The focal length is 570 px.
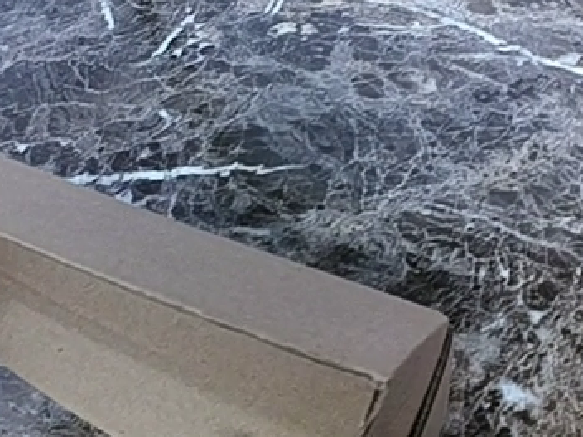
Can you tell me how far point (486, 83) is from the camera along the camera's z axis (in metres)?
0.26

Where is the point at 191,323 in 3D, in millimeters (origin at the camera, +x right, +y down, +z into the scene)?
(-21, 22, 116)

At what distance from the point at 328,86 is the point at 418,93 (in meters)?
0.04

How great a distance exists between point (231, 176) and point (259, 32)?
0.330 ft

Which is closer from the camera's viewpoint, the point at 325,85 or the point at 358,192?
the point at 358,192

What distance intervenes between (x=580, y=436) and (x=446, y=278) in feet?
0.26

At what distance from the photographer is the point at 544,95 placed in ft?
0.80

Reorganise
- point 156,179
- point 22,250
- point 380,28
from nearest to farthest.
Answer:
point 22,250 < point 156,179 < point 380,28

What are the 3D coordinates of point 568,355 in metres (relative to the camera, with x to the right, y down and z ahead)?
(0.100, 0.050, 0.184)

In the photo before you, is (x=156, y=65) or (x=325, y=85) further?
(x=156, y=65)

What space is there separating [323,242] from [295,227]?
15 millimetres

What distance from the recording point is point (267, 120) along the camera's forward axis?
27.3cm

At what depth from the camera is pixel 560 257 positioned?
204 millimetres

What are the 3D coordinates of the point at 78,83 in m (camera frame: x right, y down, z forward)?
(-0.131, -0.082, 0.326)

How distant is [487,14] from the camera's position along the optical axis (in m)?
0.28

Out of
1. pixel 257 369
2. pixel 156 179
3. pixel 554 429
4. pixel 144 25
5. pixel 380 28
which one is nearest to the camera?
pixel 257 369

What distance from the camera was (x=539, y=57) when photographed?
0.844ft

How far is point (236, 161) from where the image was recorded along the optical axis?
264 mm

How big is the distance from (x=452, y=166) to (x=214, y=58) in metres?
0.15

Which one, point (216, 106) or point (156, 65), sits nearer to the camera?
point (216, 106)

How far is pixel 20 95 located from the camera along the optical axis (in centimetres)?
33.8

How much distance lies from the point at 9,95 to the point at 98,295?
278 millimetres

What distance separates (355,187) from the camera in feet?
0.79
